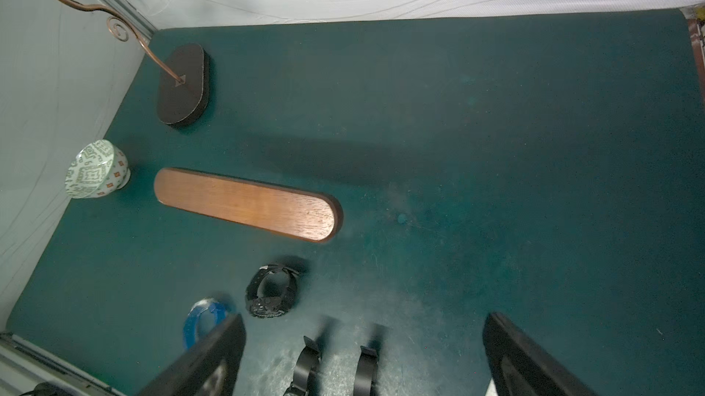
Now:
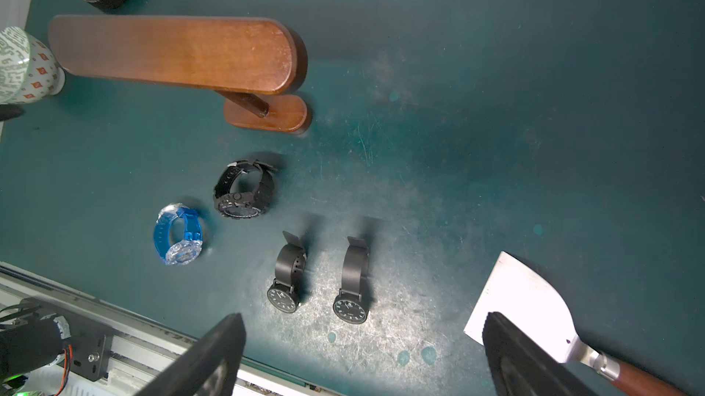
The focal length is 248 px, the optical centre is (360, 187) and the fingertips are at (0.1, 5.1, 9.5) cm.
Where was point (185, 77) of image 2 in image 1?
[253, 221]
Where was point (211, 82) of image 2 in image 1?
[272, 227]
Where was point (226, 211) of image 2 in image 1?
[255, 312]
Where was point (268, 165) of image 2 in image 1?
[295, 271]
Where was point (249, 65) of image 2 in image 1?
[302, 220]
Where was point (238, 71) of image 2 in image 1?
[293, 223]
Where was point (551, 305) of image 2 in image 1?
out of view
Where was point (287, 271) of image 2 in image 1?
[304, 376]
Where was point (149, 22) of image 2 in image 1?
[235, 184]
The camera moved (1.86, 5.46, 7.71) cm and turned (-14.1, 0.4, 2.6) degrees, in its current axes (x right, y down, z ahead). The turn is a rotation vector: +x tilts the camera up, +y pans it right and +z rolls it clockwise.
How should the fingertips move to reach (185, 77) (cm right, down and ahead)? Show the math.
In image 1: (253, 221)
Lens distortion: small, but non-square pixels can throw off triangulation
Estimated depth ≈ 19.6 cm
Right of the camera ≈ -13.9 cm
Down from the camera ≈ -8.2 cm
Offset = (right, down, depth) − fingertips = (-13.9, -8.2, 19.6) − (0.1, 5.1, 9.5) = (-14.0, -13.3, 10.1) cm
Would the fingertips close on that exact spot? no
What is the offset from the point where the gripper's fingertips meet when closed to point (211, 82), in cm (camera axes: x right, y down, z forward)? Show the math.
In image 1: (272, 227)
Lens distortion: small, but non-square pixels can throw off triangulation
Estimated depth ≈ 19.1 cm
Right of the camera ≈ -11.5 cm
Down from the camera ≈ -7.7 cm
Offset = (right, down, depth) − fingertips = (-11.5, -7.7, 19.1) − (0.1, 5.1, 9.5) = (-11.6, -12.8, 9.6) cm
Would the fingertips close on that exact spot? no
